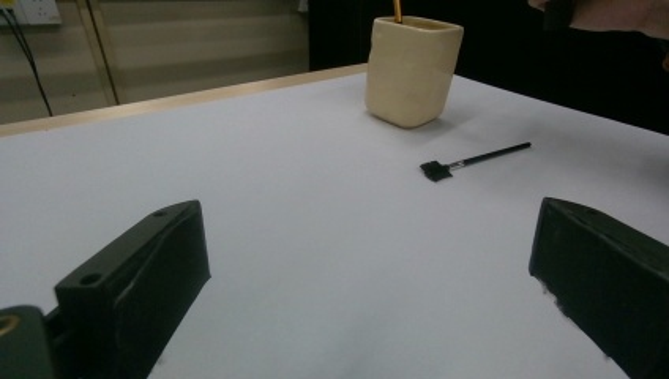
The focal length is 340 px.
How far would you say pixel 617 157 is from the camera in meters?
0.389

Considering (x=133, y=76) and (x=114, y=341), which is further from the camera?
(x=133, y=76)

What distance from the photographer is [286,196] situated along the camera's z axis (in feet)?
0.912

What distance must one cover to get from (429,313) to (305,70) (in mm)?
1896

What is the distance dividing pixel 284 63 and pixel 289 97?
1461mm

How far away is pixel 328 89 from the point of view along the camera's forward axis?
512 mm

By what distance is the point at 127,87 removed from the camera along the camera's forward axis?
1.350 m

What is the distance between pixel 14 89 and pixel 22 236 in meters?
1.279

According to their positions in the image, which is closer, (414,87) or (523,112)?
(414,87)

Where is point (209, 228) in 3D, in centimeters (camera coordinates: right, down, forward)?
(-8.8, 2.7, 24.0)

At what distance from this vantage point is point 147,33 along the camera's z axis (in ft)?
4.304

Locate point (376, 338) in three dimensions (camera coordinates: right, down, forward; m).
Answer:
(0.022, 0.078, 0.179)

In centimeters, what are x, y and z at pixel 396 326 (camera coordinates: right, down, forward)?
(3.4, 7.4, 18.7)

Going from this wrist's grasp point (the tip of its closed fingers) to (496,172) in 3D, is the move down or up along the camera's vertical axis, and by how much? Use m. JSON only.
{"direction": "up", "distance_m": 0.024}

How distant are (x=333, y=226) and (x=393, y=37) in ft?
0.750

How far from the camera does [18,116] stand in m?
1.148

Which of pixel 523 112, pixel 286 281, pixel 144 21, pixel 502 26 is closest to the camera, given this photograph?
pixel 286 281

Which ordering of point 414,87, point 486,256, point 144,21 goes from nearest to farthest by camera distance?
1. point 486,256
2. point 414,87
3. point 144,21

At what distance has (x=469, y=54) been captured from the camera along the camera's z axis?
100.6cm

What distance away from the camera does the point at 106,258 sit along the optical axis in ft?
0.216

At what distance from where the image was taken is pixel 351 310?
0.632 ft

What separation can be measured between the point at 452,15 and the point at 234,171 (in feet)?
3.259

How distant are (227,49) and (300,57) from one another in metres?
0.436

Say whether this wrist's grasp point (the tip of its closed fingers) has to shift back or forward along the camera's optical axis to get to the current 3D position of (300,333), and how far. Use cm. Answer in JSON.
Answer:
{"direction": "forward", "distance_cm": 6.4}

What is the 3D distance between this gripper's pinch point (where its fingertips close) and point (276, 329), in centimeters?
10.1

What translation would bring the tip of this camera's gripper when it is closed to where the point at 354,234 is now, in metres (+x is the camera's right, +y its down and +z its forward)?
(0.004, 0.024, 0.133)

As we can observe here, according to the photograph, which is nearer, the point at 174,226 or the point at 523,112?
the point at 174,226
